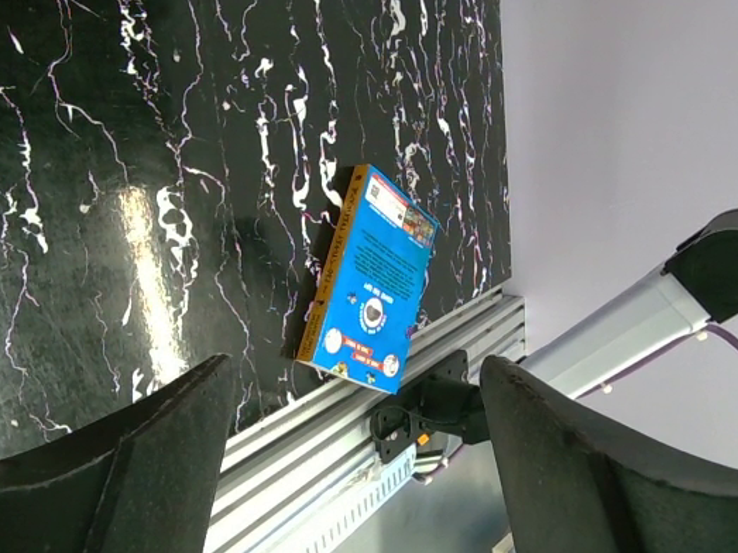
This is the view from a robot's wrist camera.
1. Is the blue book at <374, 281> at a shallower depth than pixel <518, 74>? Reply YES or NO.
YES
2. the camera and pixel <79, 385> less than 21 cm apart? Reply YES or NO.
NO
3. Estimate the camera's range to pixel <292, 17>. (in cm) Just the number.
46.9
